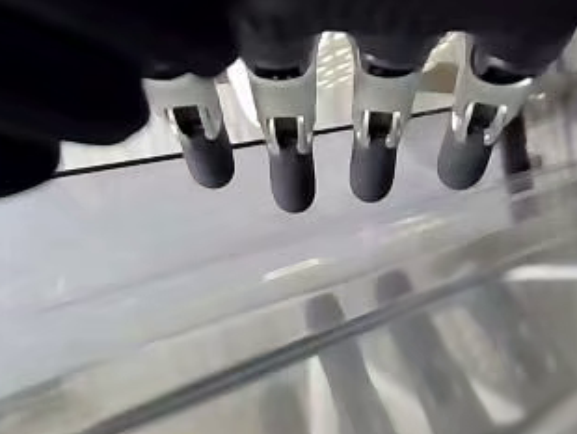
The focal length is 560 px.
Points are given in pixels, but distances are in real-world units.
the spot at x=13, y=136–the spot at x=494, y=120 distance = 125 mm
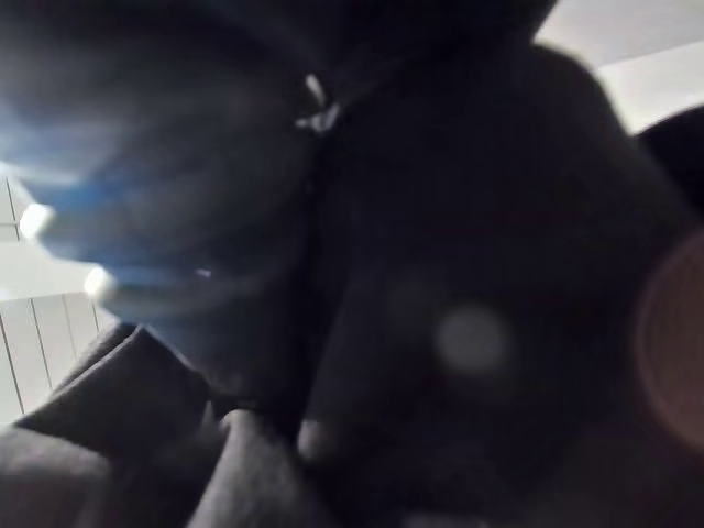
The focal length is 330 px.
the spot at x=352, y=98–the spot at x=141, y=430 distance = 67 mm
